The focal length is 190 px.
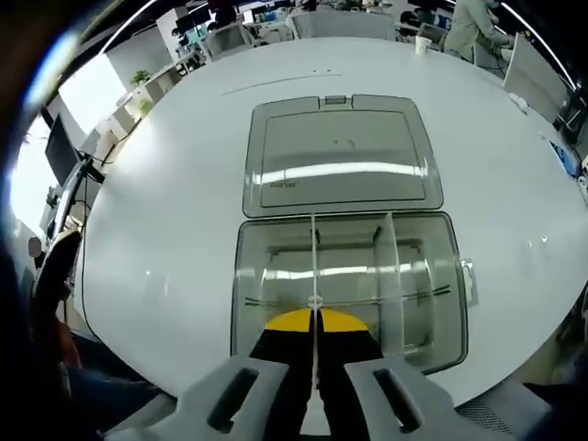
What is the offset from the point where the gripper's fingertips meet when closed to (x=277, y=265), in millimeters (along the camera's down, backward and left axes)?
(-18, -41, 39)

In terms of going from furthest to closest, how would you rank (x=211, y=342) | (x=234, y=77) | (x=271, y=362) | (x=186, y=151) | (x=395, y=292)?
(x=234, y=77)
(x=186, y=151)
(x=211, y=342)
(x=395, y=292)
(x=271, y=362)

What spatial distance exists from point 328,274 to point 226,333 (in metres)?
0.110

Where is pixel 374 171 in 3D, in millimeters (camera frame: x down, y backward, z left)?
(-43, -149, -54)

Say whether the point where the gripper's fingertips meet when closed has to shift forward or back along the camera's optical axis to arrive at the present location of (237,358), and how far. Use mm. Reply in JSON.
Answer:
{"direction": "back", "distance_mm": 73}

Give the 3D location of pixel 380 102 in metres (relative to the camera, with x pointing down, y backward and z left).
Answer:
(-0.119, -0.153, -0.071)

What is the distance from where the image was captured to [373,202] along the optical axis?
144mm

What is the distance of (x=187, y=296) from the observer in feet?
0.541

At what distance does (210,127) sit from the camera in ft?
0.973

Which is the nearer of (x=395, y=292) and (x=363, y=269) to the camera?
(x=395, y=292)

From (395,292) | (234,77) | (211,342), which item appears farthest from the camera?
(234,77)

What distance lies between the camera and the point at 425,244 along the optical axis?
15.5 cm

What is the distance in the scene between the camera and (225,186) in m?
0.221

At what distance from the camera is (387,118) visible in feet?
0.501

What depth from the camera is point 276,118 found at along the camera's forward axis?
0.538ft

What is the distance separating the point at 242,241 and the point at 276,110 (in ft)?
0.417

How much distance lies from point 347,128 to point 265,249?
133 mm

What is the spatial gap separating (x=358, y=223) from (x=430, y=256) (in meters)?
0.080

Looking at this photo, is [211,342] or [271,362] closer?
[271,362]

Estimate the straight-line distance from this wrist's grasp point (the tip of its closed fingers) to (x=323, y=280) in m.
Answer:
0.032

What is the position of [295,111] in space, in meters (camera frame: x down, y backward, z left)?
(-0.107, -0.162, 0.013)

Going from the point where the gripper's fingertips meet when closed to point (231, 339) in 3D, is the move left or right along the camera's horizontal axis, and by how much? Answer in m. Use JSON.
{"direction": "left", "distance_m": 0.062}

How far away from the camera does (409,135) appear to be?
148 millimetres

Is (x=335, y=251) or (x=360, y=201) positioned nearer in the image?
(x=360, y=201)

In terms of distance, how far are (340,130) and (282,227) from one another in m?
0.099

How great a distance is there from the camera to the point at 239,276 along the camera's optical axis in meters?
0.125

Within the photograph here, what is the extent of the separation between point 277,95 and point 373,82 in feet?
0.658
